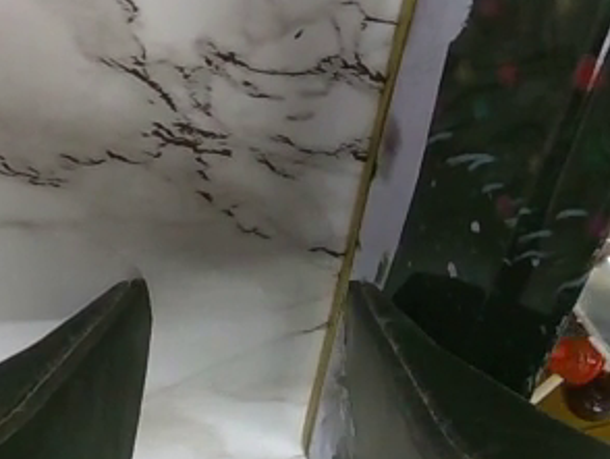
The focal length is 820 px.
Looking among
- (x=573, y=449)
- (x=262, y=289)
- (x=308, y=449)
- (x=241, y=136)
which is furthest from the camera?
(x=308, y=449)

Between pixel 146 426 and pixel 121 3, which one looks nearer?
pixel 121 3

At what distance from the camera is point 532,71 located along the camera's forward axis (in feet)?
0.334

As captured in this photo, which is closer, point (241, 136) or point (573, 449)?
point (573, 449)

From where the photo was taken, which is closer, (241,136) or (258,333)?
(241,136)

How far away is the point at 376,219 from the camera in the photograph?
148 mm

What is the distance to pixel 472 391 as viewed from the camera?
9.5cm

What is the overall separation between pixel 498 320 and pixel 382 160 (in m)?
0.042

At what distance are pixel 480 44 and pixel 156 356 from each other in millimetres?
90

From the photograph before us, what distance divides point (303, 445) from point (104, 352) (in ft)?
0.308

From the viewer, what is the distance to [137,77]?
0.124 meters

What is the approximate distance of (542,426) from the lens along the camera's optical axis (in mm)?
84

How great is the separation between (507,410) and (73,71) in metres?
0.077

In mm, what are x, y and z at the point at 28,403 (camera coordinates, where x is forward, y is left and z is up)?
(89, 31, -19)

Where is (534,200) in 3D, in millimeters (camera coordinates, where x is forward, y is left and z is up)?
(104, -29, 4)

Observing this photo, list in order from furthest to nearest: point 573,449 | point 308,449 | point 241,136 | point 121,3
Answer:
point 308,449, point 241,136, point 121,3, point 573,449

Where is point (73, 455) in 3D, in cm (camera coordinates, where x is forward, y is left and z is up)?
(9.9, 2.8, -2.8)

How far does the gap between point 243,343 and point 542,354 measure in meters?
0.078

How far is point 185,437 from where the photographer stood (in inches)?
7.21

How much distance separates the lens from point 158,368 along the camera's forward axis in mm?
166

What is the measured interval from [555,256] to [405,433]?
30mm

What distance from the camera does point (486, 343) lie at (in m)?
0.117

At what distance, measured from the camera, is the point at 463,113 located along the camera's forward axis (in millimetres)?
118
